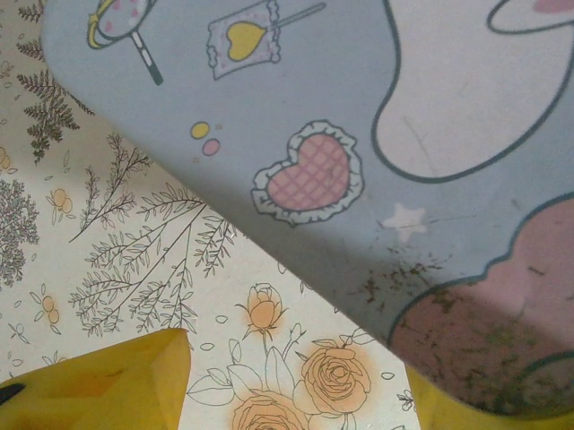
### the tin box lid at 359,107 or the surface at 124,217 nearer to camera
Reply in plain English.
The tin box lid at 359,107.

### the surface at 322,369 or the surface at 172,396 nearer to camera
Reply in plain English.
The surface at 172,396.

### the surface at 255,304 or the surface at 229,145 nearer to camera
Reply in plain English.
The surface at 229,145.

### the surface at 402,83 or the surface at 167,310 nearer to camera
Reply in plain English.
The surface at 402,83.

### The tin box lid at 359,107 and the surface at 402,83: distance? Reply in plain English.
Roughly 0.7 cm in a straight line.

